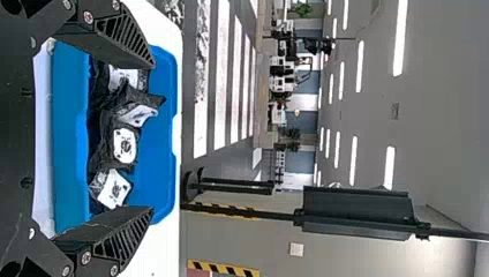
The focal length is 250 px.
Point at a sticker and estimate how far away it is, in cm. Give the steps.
Pixel: (125, 136)
Endpoints: (125, 128), (125, 163)
Span in pixels = 163 - 128 = 35 px
Physical span ≈ 5.6 cm
Depth = focal length × physical span / span in pixels = 250 × 5.6 / 35 = 40.0 cm
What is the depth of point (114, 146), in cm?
37.7
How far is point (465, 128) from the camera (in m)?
2.440
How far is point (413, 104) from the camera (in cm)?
349.9
